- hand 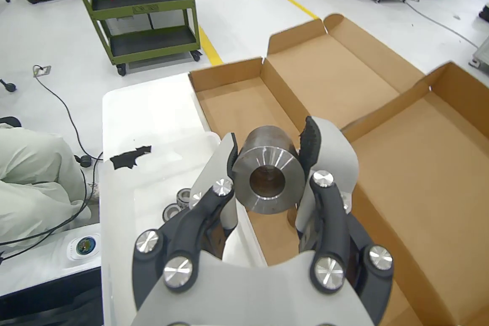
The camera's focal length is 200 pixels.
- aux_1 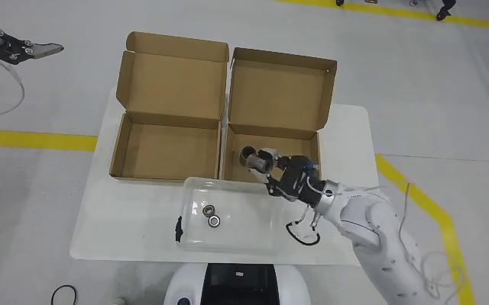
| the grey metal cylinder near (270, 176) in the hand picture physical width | 35 mm |
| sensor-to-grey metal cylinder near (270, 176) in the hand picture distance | 110 mm |
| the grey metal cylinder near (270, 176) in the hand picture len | 52 mm |
